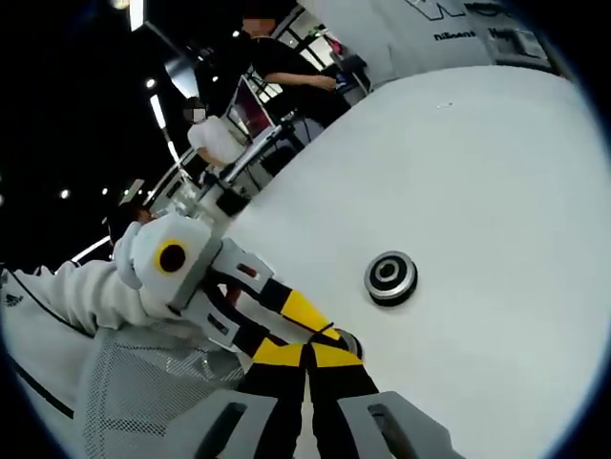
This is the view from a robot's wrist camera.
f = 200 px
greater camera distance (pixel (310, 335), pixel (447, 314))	pixel (310, 335)
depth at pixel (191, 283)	14.8cm
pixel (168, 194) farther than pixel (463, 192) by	396.3cm
